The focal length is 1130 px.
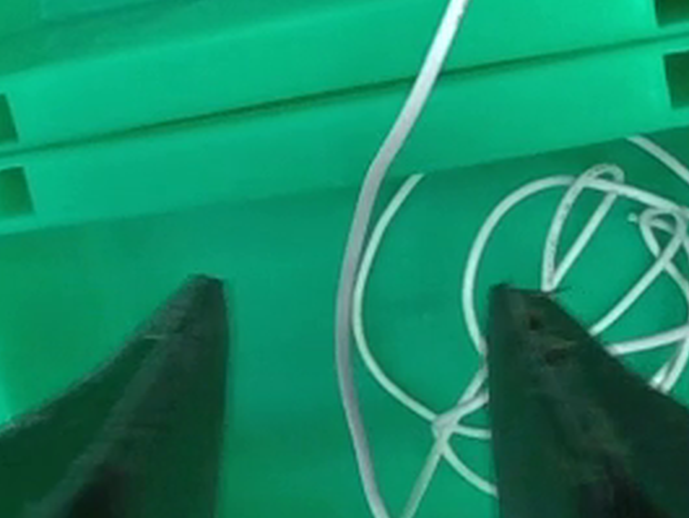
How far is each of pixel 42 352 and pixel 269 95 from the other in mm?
97

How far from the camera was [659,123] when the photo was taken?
5.08 inches

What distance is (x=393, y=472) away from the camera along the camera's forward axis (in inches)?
9.52

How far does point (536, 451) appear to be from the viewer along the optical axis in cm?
10.5

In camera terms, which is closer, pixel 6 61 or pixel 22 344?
pixel 6 61

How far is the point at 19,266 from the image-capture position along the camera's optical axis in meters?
0.210

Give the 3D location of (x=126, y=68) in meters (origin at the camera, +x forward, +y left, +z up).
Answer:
(0.142, 0.027, 0.024)

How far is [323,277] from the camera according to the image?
9.06 inches

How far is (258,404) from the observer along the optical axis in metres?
0.244

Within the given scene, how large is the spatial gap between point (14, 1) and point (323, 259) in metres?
0.078

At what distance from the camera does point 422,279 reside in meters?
0.225

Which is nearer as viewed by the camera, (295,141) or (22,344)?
(295,141)

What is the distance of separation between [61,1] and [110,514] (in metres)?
0.160

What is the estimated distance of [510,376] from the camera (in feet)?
0.393

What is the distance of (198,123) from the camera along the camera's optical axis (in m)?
0.143

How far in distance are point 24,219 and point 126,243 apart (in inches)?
3.32

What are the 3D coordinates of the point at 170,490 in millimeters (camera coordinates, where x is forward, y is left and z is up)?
(103, 15, -20)

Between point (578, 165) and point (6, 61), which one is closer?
point (6, 61)

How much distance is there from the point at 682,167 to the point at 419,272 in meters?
0.055

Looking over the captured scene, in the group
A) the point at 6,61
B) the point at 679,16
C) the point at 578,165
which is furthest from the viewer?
the point at 578,165

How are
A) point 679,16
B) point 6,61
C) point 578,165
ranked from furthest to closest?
1. point 578,165
2. point 6,61
3. point 679,16

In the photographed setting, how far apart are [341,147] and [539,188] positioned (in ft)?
0.270

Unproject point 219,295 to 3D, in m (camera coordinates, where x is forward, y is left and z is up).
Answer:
(0.139, 0.015, -0.004)
